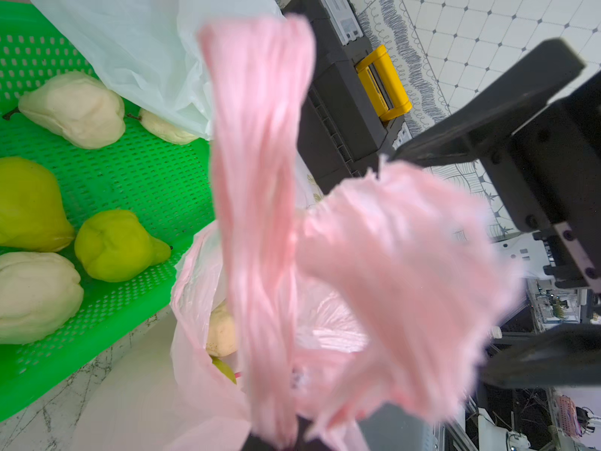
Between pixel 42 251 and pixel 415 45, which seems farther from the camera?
pixel 415 45

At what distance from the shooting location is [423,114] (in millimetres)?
625

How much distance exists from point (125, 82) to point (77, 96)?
44 mm

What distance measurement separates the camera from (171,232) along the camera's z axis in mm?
336

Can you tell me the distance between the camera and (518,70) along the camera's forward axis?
4.58 inches

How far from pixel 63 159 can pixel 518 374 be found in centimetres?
40.4

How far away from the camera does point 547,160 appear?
14.4 cm

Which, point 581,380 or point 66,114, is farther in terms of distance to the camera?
point 66,114

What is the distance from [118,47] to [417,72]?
58.3 cm

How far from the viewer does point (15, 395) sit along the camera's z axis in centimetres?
15.9

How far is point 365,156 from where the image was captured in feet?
1.649

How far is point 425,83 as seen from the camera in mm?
584

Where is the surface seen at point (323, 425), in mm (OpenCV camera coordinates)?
(5, 46, 64)

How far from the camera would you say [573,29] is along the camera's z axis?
0.450m

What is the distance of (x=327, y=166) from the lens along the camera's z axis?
553mm

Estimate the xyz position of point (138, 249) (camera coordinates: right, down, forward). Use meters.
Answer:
(-0.164, 0.023, 0.250)

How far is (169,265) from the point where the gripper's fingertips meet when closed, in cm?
24.4

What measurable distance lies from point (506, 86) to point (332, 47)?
0.390 meters

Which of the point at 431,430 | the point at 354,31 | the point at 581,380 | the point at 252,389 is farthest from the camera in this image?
the point at 431,430

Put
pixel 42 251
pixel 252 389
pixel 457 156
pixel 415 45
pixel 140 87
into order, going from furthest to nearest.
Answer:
pixel 415 45, pixel 140 87, pixel 42 251, pixel 457 156, pixel 252 389

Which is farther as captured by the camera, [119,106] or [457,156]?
[119,106]

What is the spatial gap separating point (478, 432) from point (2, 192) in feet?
4.305

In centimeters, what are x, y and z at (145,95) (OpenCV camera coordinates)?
(-16.3, -12.8, 25.6)

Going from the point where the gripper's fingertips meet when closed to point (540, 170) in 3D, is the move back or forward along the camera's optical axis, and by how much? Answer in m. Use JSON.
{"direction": "forward", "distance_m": 0.051}

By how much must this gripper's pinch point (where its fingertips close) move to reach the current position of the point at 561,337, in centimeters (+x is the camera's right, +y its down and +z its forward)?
(12.8, 0.2, 3.1)

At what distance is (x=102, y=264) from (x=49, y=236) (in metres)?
0.049

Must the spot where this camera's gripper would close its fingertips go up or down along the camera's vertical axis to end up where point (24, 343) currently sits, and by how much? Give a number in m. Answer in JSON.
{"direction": "down", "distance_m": 0.041}
